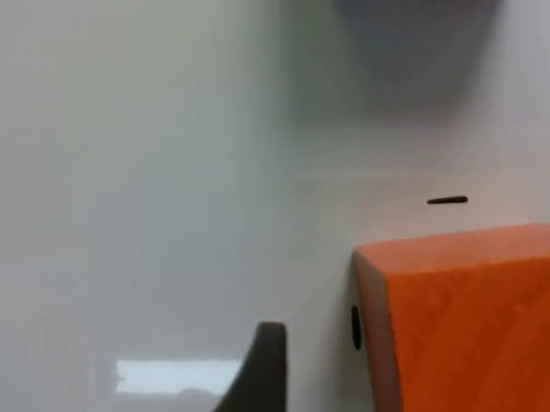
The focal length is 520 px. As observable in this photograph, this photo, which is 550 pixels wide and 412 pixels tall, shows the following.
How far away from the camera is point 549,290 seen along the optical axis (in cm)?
8.8

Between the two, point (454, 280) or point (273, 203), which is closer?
point (454, 280)

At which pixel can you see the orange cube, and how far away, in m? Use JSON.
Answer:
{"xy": [464, 317], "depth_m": 0.088}

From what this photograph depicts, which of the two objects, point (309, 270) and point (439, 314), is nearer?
point (439, 314)

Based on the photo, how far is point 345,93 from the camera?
14.0 cm

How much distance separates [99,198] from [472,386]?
4.09 inches

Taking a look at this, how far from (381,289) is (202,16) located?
89 mm

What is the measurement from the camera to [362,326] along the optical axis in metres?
0.142

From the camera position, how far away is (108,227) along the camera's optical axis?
14.5cm

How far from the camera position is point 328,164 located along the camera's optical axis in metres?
0.142

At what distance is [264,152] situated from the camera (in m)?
0.142

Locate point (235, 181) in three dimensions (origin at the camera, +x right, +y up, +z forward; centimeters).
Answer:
(-1.0, 1.1, 14.3)

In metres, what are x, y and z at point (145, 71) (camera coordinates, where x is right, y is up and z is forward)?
(-0.034, 0.040, 0.141)

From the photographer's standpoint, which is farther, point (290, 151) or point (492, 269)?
point (290, 151)

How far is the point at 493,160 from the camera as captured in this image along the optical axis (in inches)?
5.53

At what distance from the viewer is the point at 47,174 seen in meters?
0.144

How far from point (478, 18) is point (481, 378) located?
0.313ft

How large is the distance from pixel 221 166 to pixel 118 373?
65mm
